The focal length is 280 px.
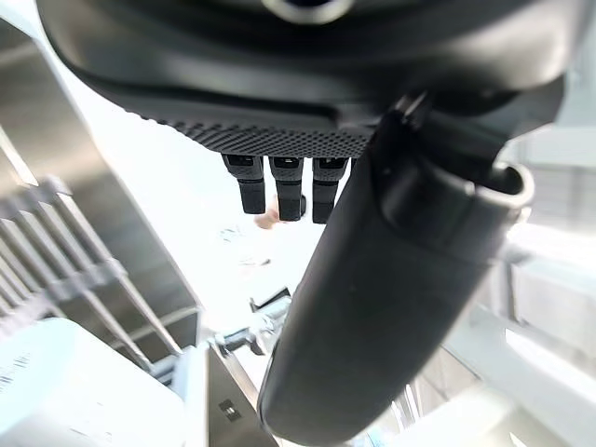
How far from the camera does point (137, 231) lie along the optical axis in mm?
369

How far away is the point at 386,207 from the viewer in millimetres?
48

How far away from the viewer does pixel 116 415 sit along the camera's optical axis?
0.17 metres

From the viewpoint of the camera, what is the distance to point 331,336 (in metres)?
0.06

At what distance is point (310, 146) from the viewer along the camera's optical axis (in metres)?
0.08

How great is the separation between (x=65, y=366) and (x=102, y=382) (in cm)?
2.8

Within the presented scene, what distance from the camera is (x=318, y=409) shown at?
0.261 feet

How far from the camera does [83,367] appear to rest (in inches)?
6.32

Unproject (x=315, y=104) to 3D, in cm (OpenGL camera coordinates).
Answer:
(0.1, 2.2, -4.7)

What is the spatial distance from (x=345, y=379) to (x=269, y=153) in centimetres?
6.9

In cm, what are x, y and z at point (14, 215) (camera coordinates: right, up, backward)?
(-25.0, 1.8, -22.8)

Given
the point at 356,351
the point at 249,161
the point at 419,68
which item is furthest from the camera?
the point at 249,161

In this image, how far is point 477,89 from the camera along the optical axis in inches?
1.69

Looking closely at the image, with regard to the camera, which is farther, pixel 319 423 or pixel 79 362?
pixel 79 362

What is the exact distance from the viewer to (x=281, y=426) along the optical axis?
92 millimetres

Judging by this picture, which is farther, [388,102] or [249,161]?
[249,161]

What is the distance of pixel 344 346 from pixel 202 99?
2.27 inches

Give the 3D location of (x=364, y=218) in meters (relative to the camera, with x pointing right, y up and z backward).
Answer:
(0.010, 0.003, -0.050)

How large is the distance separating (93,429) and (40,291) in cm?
16.2

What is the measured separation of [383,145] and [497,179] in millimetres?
20

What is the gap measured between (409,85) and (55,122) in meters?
0.42

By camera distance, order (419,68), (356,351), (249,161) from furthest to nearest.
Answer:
(249,161)
(356,351)
(419,68)
